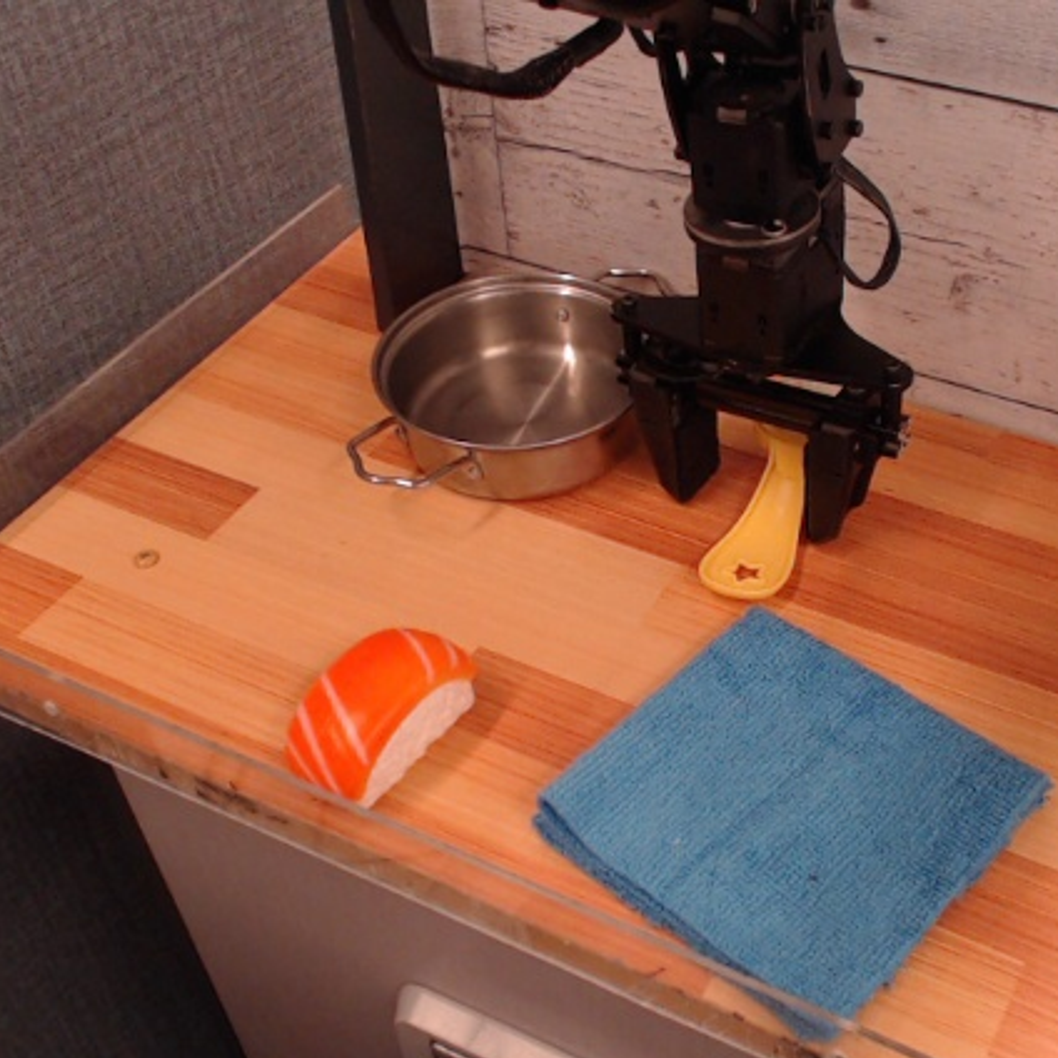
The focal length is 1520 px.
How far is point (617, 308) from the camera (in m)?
0.49
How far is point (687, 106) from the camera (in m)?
0.41
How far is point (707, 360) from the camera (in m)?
0.50
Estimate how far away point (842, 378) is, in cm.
45.3
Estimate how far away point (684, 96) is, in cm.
42.5
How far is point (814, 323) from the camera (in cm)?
47.2
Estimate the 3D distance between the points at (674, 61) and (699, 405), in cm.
12.6
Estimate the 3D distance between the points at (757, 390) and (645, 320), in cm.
4.2
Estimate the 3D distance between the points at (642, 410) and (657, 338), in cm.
2.4
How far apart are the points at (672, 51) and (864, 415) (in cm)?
12.1
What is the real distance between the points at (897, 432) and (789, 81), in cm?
10.7
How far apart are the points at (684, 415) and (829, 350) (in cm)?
6.0
